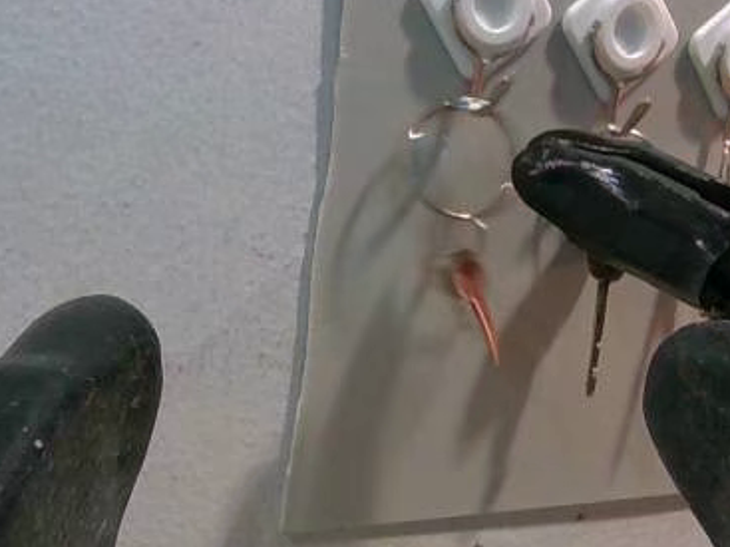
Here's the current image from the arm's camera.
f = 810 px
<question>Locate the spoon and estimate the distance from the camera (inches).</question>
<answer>not in frame</answer>
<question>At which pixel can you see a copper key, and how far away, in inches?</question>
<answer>x=474, y=305, 12.0 inches</answer>
